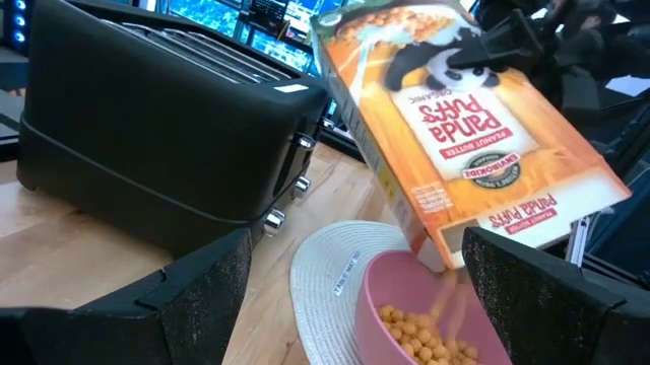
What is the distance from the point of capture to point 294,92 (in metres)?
0.280

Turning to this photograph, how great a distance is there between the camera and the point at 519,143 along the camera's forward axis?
0.267 metres

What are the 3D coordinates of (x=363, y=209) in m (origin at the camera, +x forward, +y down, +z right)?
(0.542, 0.039, 0.057)

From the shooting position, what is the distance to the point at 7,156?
0.322 m

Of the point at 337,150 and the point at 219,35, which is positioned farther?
the point at 337,150

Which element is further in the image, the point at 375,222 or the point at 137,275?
the point at 375,222

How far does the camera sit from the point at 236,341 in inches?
10.02

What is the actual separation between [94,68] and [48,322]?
26.1 cm

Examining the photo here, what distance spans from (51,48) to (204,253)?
259 mm

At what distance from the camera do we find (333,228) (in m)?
0.453

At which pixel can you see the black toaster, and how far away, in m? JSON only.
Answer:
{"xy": [152, 132], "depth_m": 0.246}

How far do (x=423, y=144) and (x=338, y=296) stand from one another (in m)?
0.178

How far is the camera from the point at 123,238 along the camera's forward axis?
295 mm

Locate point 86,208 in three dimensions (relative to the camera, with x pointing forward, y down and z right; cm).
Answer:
(28.3, 2.0, -21.0)

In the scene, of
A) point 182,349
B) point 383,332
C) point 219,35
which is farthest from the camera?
point 219,35

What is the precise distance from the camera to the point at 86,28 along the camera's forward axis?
230 mm

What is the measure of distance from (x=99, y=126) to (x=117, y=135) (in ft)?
0.054

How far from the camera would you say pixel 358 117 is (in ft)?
0.978
